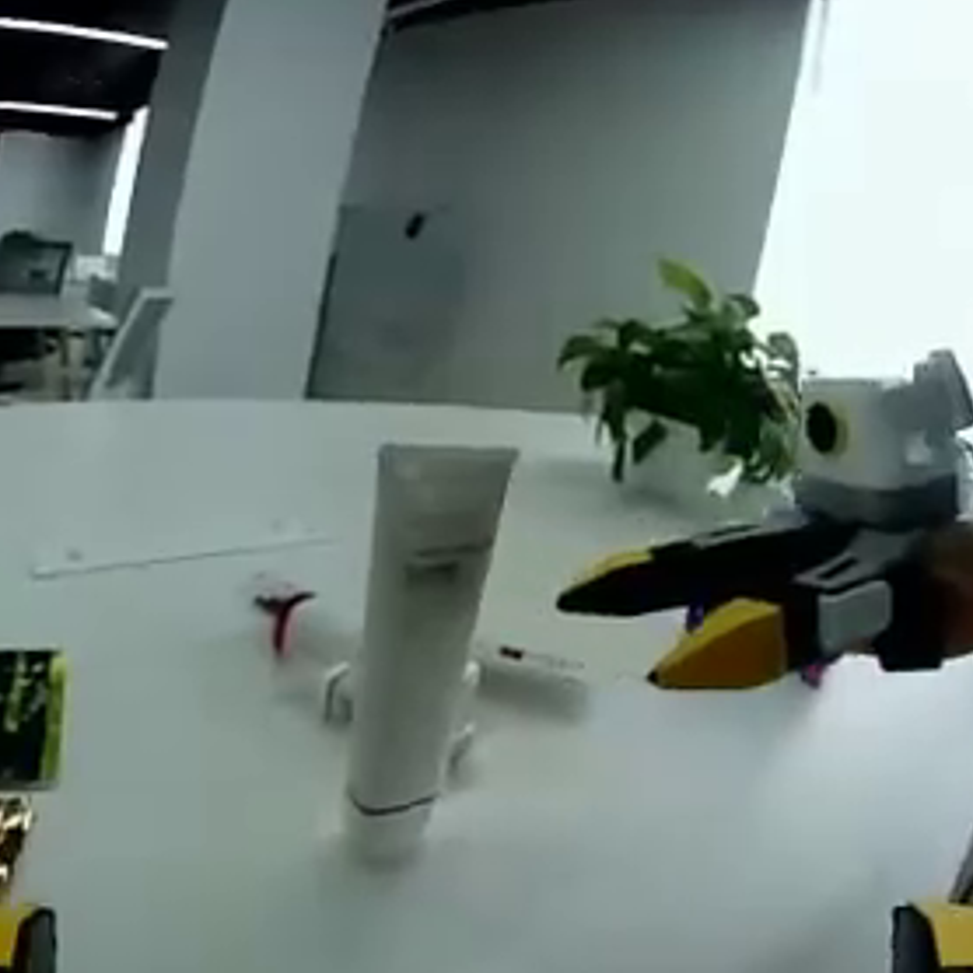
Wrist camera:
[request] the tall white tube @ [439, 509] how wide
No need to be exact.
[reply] 4 cm
